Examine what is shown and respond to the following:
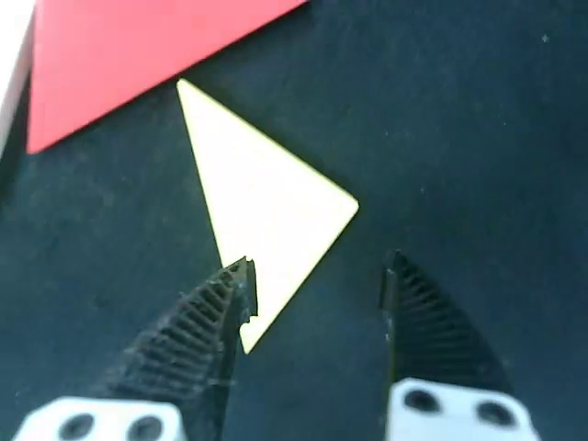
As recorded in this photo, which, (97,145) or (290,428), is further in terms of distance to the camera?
(290,428)

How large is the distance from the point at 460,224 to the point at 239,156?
8.3 centimetres

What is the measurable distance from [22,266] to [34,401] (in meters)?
0.06

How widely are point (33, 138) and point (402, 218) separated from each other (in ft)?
0.40

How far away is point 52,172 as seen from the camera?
133mm

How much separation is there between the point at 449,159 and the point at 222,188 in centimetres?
7.8

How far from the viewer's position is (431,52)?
0.13 meters

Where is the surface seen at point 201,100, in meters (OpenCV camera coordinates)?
(-0.027, -0.035, 0.130)

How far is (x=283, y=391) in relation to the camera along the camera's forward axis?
0.550 feet

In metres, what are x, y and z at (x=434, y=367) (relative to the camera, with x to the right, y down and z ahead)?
(0.030, 0.031, 0.085)

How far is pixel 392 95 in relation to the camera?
0.442ft

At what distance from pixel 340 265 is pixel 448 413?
0.08 m

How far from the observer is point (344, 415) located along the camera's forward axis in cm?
17.4

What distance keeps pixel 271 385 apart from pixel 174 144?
10.0 centimetres

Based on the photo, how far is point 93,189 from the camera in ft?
0.44

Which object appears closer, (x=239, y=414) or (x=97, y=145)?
(x=97, y=145)

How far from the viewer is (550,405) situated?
182 mm

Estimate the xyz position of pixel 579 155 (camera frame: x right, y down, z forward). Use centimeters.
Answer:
(10.4, -2.1, 14.9)

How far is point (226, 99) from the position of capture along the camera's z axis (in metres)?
0.13

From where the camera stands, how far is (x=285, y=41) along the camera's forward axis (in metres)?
0.13
